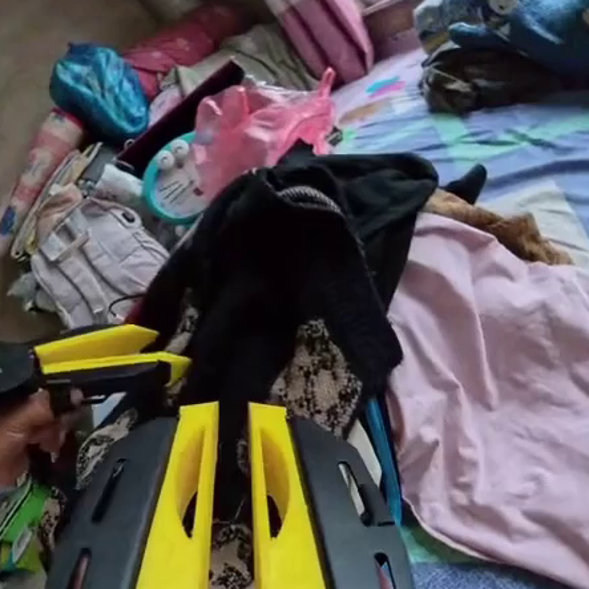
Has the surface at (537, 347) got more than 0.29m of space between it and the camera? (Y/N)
Y
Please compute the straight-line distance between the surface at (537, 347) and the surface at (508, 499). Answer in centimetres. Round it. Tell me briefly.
Taking depth into account, the surface at (537, 347) and the surface at (508, 499) are 17cm apart.
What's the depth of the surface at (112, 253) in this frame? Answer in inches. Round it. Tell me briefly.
From the viewpoint of this photo, the surface at (112, 253) is 44in away.
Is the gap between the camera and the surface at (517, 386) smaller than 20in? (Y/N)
Y
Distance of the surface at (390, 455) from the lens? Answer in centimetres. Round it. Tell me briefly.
The surface at (390, 455) lies at roughly 37cm from the camera.
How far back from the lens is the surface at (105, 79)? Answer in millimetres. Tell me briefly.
In camera coordinates, the surface at (105, 79) has a depth of 1607mm.
